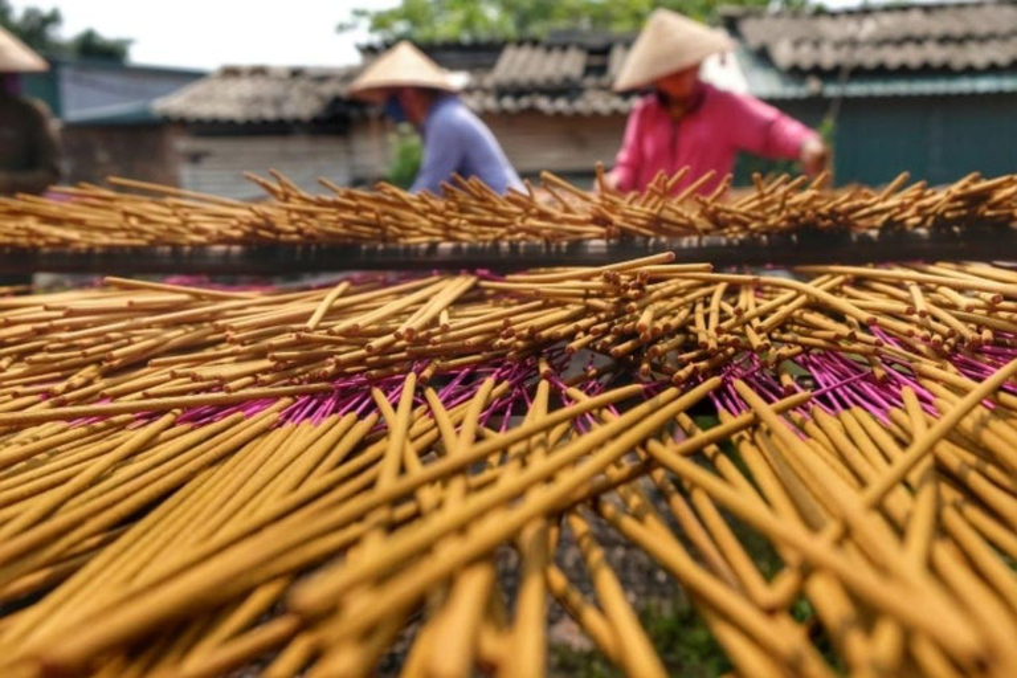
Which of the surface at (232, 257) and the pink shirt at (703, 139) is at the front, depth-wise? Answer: surface at (232, 257)
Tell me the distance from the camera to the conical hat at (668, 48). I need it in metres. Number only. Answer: 3.28
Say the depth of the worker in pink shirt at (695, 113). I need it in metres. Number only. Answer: 3.28
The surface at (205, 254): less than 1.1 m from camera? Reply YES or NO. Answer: NO
